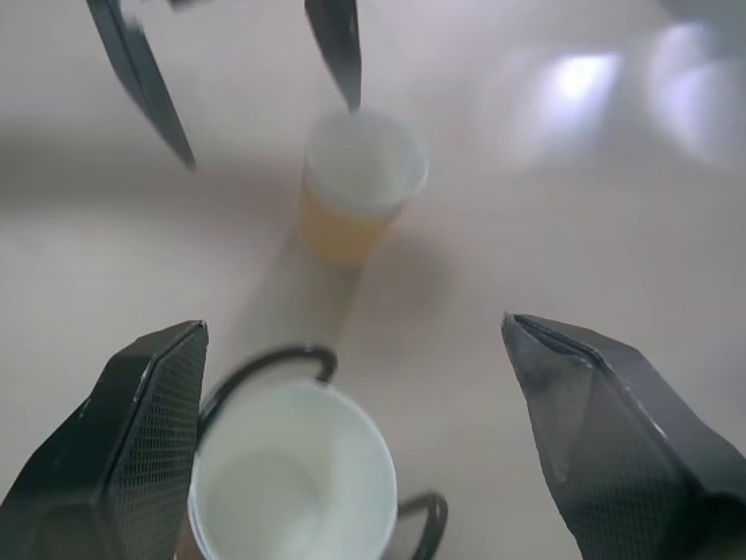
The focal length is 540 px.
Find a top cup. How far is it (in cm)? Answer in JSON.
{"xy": [366, 166], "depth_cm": 31.8}
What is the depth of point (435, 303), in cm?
37.0
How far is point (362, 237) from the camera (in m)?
0.34
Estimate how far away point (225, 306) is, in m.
0.34
